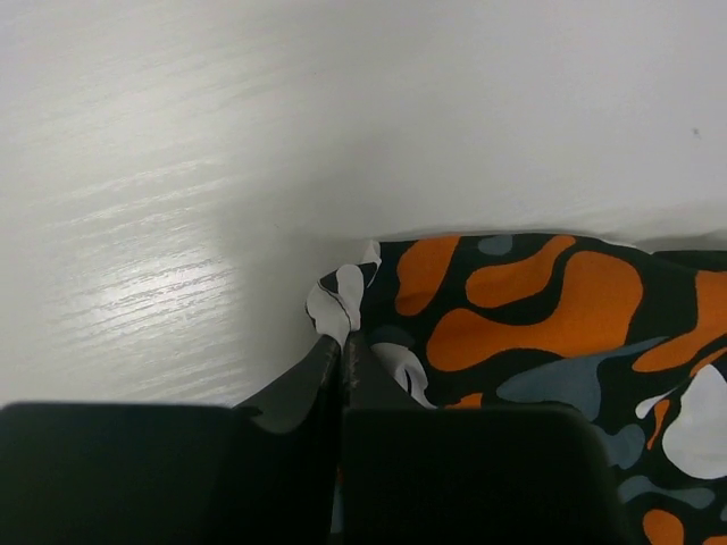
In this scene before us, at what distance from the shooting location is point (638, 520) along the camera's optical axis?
182 mm

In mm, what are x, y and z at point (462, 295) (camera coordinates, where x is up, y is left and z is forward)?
(-6, -33, 148)

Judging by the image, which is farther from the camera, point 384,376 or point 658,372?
point 658,372

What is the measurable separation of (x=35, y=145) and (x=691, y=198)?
0.22 meters

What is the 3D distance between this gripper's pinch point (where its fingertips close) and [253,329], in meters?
0.03

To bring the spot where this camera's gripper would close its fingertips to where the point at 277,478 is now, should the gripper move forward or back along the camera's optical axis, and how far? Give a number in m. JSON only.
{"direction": "back", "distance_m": 0.098}

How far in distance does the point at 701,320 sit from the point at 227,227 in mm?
164

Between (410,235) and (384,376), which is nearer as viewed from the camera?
(384,376)

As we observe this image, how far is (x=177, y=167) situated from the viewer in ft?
0.45

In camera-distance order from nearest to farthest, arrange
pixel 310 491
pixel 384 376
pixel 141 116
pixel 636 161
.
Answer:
pixel 310 491 → pixel 384 376 → pixel 141 116 → pixel 636 161

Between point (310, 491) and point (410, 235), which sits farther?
point (410, 235)

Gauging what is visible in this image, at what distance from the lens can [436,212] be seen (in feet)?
0.50

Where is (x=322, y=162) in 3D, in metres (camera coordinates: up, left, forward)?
(0.037, 0.013, 0.143)

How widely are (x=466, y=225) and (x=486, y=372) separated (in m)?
0.05

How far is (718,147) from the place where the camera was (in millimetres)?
164

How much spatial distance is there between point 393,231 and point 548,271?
0.05 meters

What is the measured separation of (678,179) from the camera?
16.4cm

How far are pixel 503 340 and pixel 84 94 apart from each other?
0.15 metres

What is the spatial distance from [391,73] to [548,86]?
5.4cm

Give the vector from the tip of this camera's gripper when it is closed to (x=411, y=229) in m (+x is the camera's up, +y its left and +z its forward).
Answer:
(0.033, -0.022, 0.003)

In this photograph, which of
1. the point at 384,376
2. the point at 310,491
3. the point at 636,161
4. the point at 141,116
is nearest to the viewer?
the point at 310,491

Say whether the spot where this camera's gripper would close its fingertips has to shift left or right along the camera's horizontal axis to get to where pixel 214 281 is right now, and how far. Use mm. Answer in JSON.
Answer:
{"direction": "left", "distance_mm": 43}

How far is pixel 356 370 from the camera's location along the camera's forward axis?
0.321 feet

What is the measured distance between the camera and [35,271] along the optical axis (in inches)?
5.42

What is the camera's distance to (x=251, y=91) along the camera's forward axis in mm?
136

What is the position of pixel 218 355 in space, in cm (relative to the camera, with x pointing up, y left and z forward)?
(-2.7, 4.9, 15.2)

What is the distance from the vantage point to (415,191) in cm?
15.0
